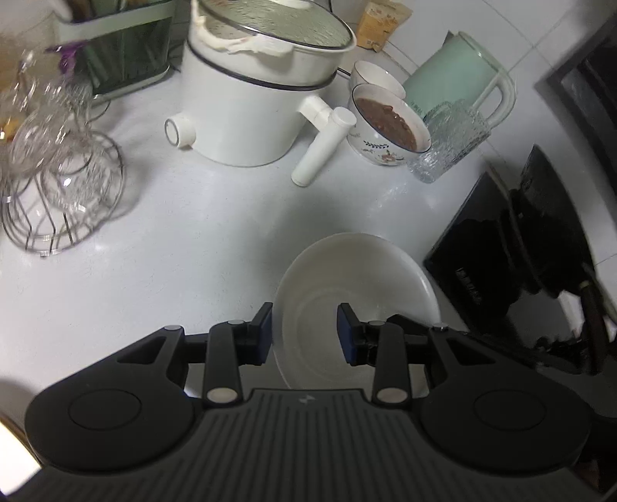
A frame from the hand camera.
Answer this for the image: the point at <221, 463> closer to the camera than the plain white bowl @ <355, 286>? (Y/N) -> Y
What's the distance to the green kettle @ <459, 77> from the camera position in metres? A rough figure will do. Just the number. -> 0.43
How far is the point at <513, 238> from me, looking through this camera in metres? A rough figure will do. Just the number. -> 0.43
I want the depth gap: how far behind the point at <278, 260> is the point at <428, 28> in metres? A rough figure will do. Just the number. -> 0.29
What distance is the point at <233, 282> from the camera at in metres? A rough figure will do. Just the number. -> 0.28
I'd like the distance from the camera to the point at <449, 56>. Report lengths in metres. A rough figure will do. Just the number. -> 0.42
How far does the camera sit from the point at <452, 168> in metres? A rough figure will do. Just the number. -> 0.57
